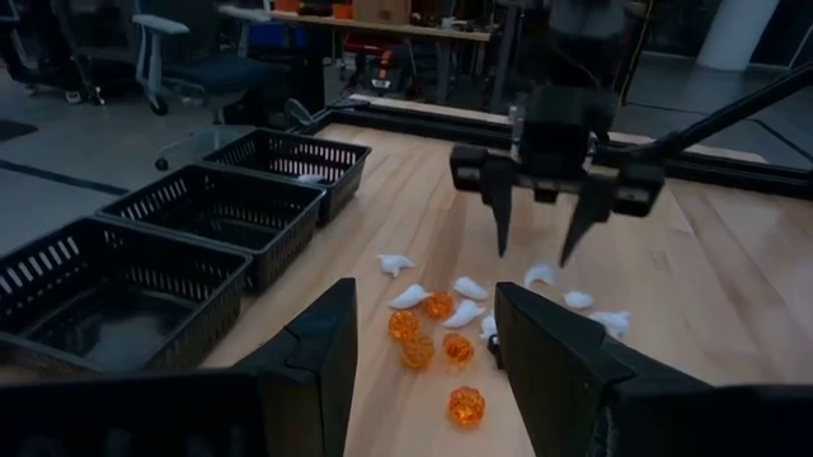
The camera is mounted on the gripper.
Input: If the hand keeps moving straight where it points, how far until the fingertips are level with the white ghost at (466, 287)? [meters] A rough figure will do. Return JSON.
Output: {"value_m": 0.22}
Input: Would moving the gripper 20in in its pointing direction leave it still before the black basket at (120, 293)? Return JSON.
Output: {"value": false}
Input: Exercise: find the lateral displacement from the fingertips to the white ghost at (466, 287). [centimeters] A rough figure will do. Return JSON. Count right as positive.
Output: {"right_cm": 4}
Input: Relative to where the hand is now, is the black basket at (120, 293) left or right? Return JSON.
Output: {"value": "left"}
